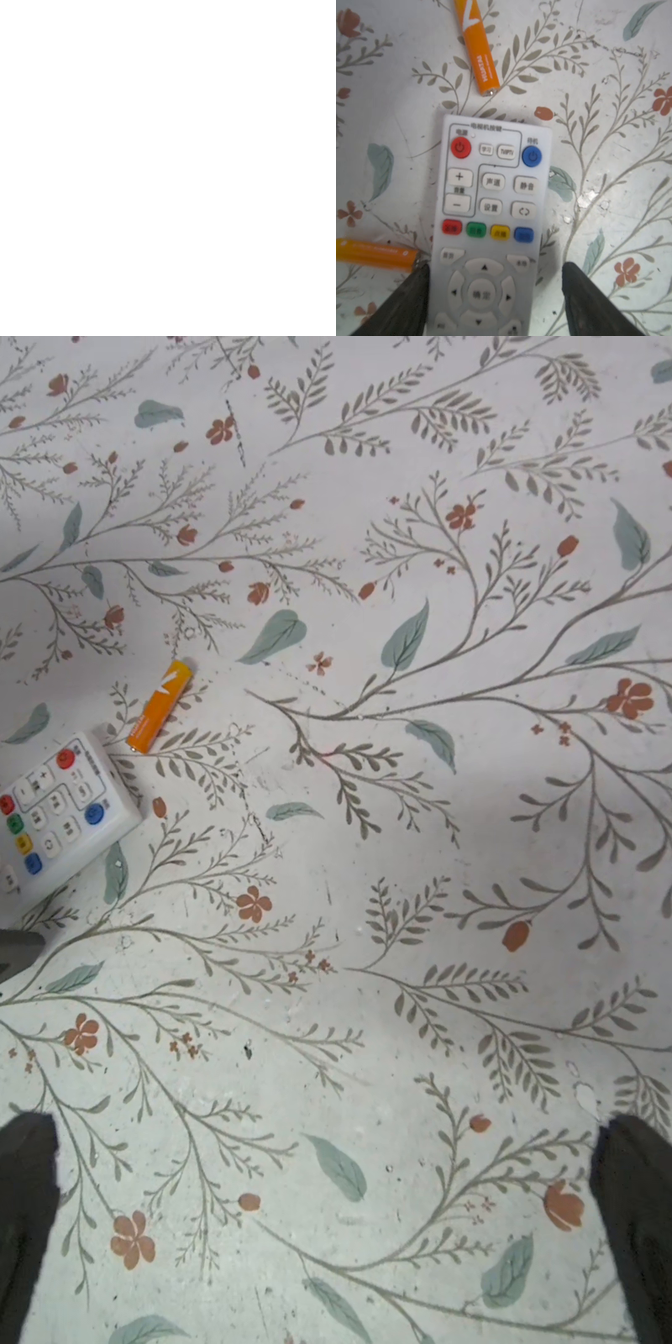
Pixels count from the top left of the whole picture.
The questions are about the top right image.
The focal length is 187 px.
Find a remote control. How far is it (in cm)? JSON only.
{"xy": [490, 203], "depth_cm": 8.1}
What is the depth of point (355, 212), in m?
0.099
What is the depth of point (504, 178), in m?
0.080
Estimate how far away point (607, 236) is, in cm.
10.2
